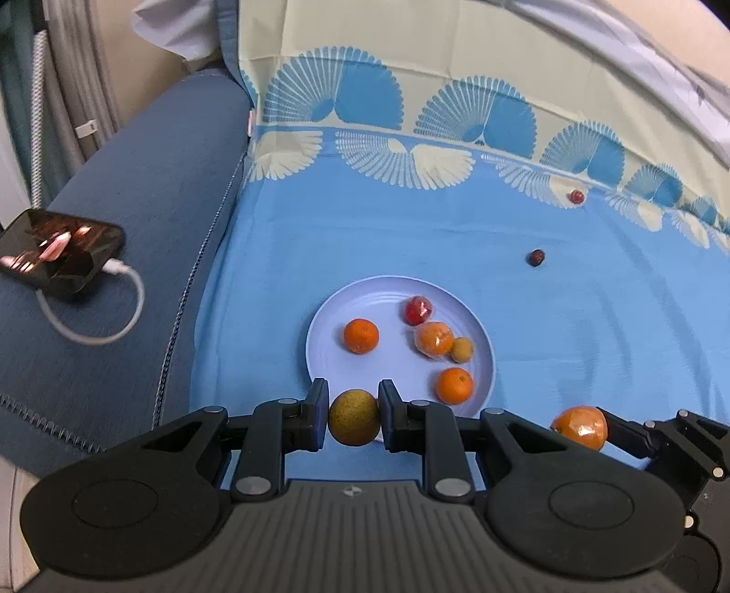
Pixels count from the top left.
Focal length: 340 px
Query: How far do you reckon the surface at column 277, row 247 is from the surface at column 195, row 435?
Result: about 38.9 cm
Query: distance from camera to the surface at column 277, row 247?
Result: about 44.4 cm
Query: Is the surface at column 414, row 137 out past 130 cm from the camera? Answer yes or no.
Result: no
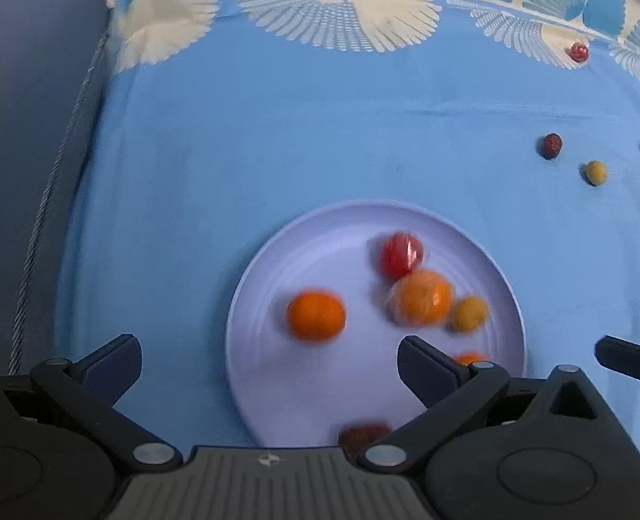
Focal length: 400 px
Query: How far do you reckon the surface at column 44, row 472 is from the surface at column 362, row 133?
Result: about 34.6 cm
Query: distance from camera to the surface at column 456, row 341?
Result: about 25.6 cm
Query: Is the surface at column 402, row 39 out past 24 cm from the camera? Answer yes or no.
Result: yes
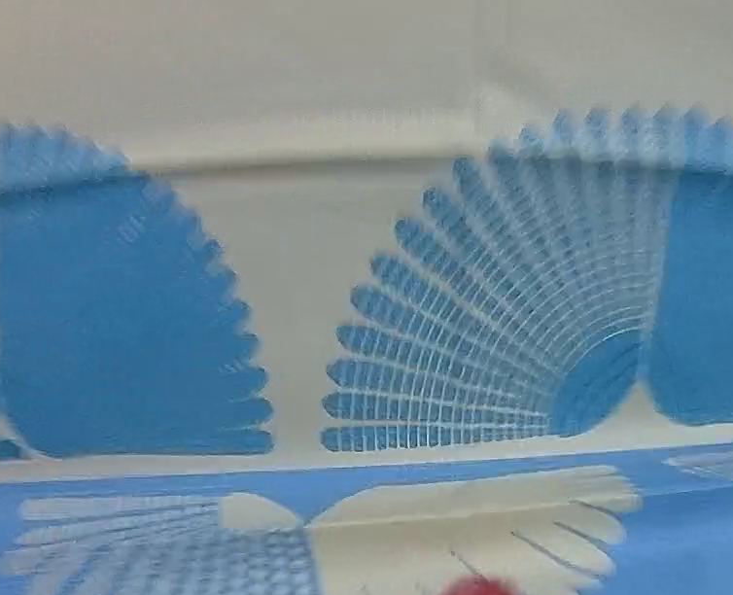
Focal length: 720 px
Query: How far do you reckon the surface at column 683, row 231 is from the surface at column 639, row 572?
Result: about 14.5 cm
Query: distance from camera to the surface at column 105, row 566?
Result: about 26.9 cm
Query: Is the surface at column 639, row 572 out past 10 cm from the camera? Answer yes or no.
Result: yes
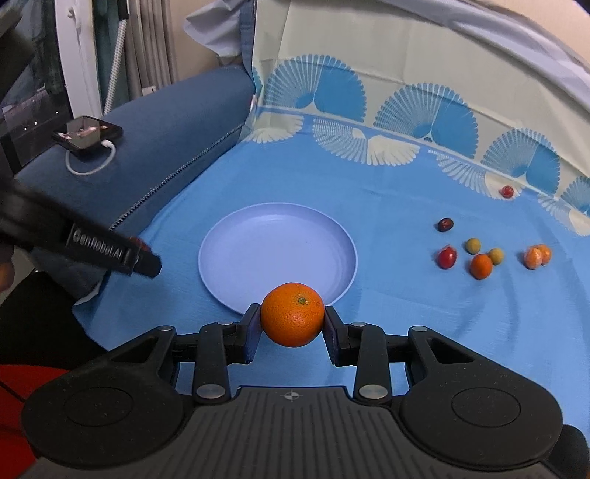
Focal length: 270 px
Query: How far do you reckon the surface at column 360, row 165 is from the surface at column 474, row 104?
Result: about 35.1 cm
Query: distance from camera to the surface at column 474, row 104?
Result: about 49.7 cm
Query: Is the surface at column 197, row 230 out past 20 cm from the camera? Answer yes or no.
Result: yes
